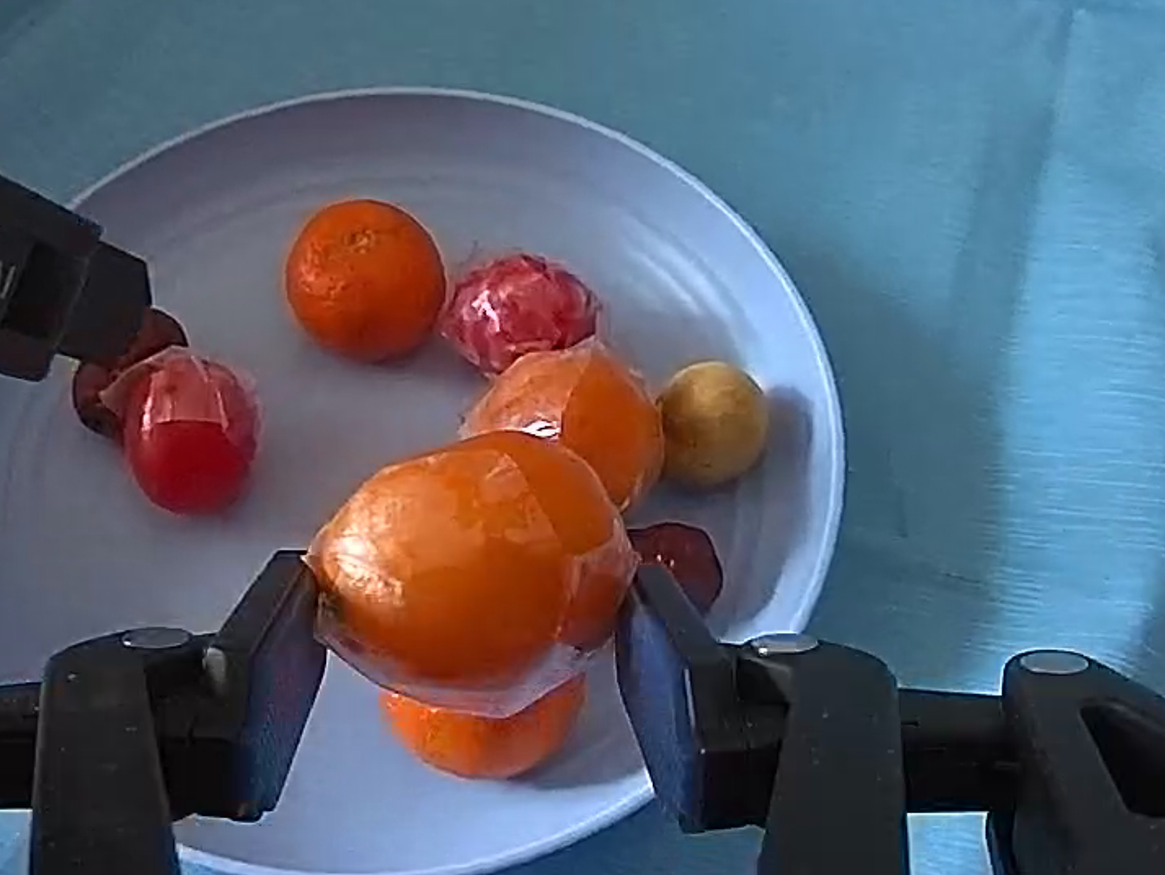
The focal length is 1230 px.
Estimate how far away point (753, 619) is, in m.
0.229
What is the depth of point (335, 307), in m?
0.277
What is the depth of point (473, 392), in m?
0.277
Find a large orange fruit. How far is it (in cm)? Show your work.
Pixel: (478, 565)
Edge pixels: (364, 671), (588, 466)
Apparent size = √((588 - 364)² + (671 - 466)²) = 304 px
Real size ≈ 3.3 cm
Distance from the camera = focal length · real size / apparent size = 1230 · 3.3 / 304 = 13.4 cm
